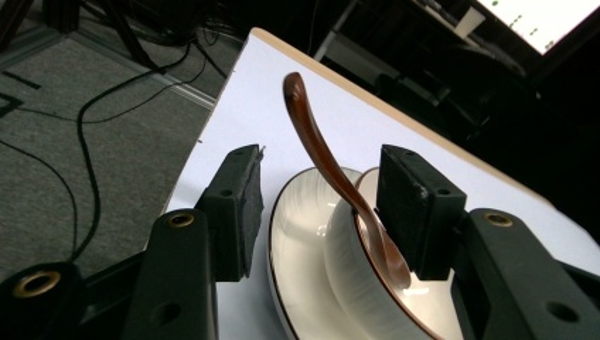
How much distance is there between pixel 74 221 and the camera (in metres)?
0.781

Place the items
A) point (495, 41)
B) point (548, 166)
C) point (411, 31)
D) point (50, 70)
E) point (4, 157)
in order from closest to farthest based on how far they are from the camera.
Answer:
point (4, 157) → point (50, 70) → point (548, 166) → point (411, 31) → point (495, 41)

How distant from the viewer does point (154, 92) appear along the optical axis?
1236 millimetres

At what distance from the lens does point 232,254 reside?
0.081 m

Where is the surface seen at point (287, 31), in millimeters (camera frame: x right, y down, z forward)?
(-70, -794, 1759)

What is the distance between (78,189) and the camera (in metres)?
0.838

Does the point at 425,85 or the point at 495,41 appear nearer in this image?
the point at 425,85

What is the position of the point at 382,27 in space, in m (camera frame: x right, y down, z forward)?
(0.477, -0.823, 1.766)

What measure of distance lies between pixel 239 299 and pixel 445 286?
0.461 feet

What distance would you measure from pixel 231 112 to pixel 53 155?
2.828 feet

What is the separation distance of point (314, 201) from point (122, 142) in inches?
38.83

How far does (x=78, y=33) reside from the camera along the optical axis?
3.975 ft

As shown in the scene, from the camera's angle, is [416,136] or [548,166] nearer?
[416,136]

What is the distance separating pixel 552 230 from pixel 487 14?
1489mm

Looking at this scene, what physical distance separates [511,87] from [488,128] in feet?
1.094

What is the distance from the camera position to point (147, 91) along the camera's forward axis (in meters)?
1.217

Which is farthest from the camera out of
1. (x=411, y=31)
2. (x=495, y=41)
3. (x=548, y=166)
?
(x=495, y=41)

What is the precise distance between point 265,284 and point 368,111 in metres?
0.322

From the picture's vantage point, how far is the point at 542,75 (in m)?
1.518

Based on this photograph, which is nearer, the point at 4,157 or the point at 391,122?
the point at 391,122

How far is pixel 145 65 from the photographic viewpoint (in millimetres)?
1293

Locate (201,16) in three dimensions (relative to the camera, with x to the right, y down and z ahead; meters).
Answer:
(-0.524, -0.819, 1.625)

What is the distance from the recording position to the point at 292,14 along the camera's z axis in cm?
161.2
